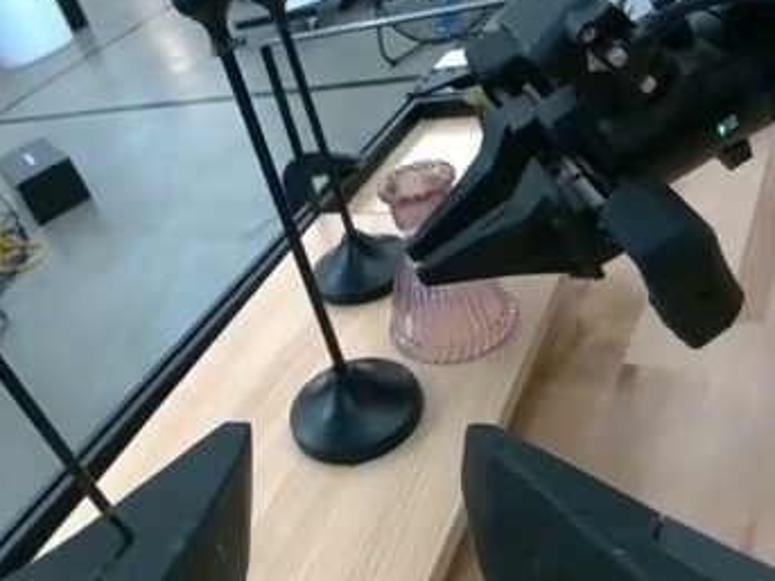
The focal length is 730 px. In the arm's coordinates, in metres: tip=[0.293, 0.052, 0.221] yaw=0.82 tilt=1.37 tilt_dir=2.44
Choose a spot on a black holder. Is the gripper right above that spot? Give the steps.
Black holder: pixel (360, 405)
Going straight down, the gripper lands: below the picture
Offset right in the picture: about -0.015 m
Offset up in the picture: about 0.198 m
Picture right, in the arm's axes = (cos(yaw), sin(yaw)) = (cos(0.82), sin(0.82)) = (0.682, 0.731)
Picture up, in the arm's axes = (-sin(yaw), cos(yaw)) = (-0.731, 0.682)
Move = offset right * picture right + offset up * picture up = -0.015 * (0.682, 0.731) + 0.198 * (-0.731, 0.682) = (-0.155, 0.124) m
New position = tip + move = (0.293, 0.052) + (-0.155, 0.124) = (0.138, 0.176) m
Distance to move = sqrt((-0.155)^2 + 0.124^2) = 0.198 m
Lined up (within 0.02 m)? 0.198 >= 0.02, so no
